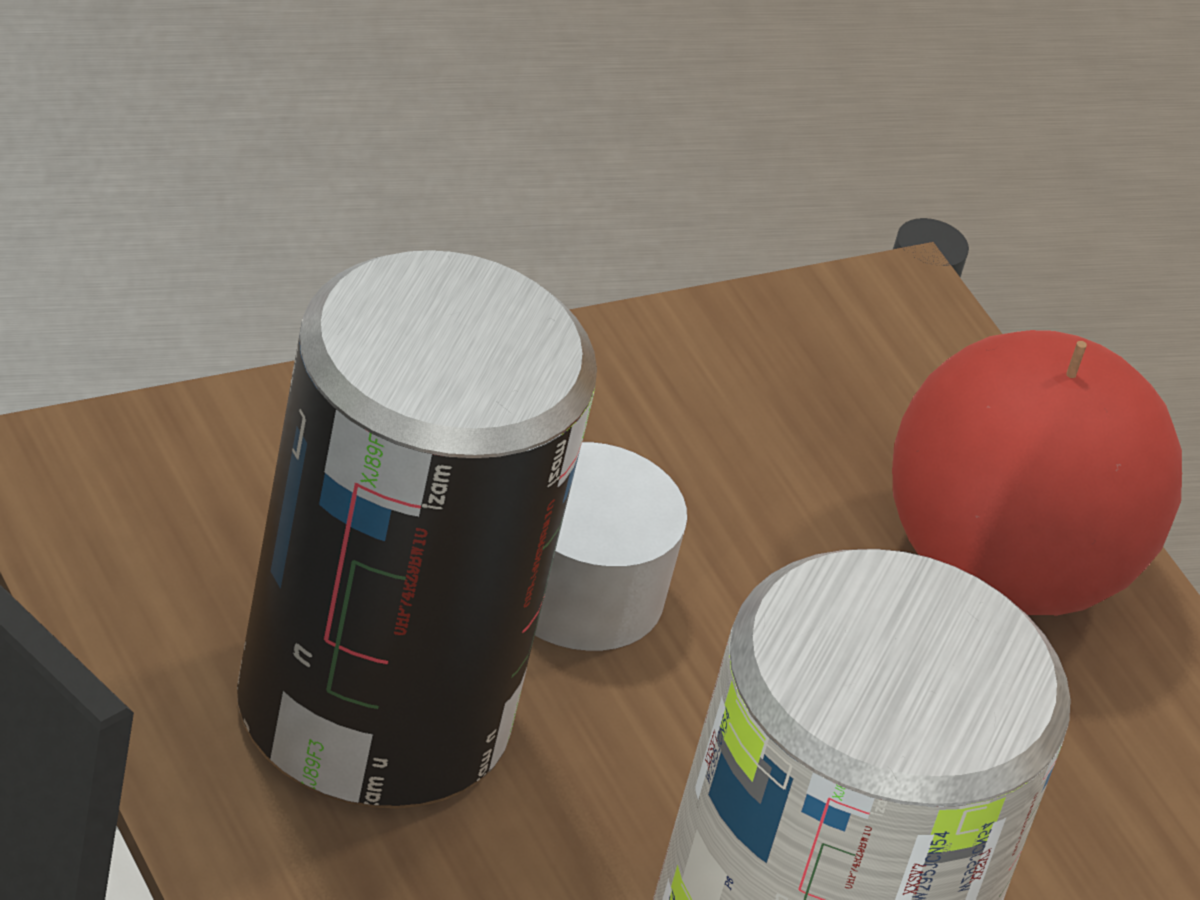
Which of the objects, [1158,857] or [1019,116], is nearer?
[1158,857]

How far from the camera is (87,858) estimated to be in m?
0.767

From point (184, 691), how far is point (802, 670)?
182 mm

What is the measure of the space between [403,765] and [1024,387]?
0.186 meters

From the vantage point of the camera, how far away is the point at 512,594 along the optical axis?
0.919m

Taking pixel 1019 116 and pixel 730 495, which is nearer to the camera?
pixel 730 495

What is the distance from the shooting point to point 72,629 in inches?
38.73

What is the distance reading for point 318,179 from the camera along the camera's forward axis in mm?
2739

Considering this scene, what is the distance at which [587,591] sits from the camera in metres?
0.996

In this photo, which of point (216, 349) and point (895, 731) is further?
point (216, 349)

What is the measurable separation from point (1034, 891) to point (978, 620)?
0.396ft

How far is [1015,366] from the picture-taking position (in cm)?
101.6

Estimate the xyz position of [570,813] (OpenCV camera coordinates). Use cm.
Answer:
(-0.7, 8.6, 96.9)

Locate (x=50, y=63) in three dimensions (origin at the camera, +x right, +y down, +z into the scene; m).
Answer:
(-0.372, -0.261, 2.777)

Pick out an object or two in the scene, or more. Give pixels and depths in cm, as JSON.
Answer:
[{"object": "can", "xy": [412, 525], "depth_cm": 89.3}]

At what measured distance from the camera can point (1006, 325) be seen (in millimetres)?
2758

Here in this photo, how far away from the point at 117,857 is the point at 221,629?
379 millimetres

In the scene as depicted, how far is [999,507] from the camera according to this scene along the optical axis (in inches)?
39.53
